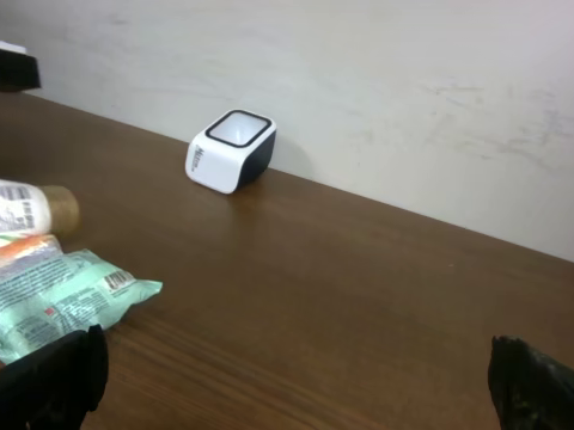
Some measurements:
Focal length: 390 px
Question: depth from camera for point 492,202
(in cm) No need to be exact. Say it as you would aloud.
Answer: Fifty-seven centimetres

Question: How far into the scene is point 244,232, counting from the camera? (in cm) No need to be exact. Say it as you would aloud.
Answer: Forty-seven centimetres

Question: How far from point 98,315 is point 244,232? (in cm) No need to be exact. Say it as you would aloud.
Answer: Twenty-two centimetres

Question: Give the 3D distance separating point 96,66 and point 5,75. (in cm) No need to be exact. Say it as you would aloud.
Answer: Forty-six centimetres

Question: I want the depth gap: how far behind point 5,75 is point 557,182? (in cm) No need to be exact. Say it as you would aloud.
Answer: Twenty-five centimetres

Question: Give me the range from the camera to point 96,66. (in cm) No need to be exact. Say it as you would aloud.
Answer: Sixty-nine centimetres

Question: Which is nearest the camera out of point 141,94 and point 98,315?
Answer: Point 98,315

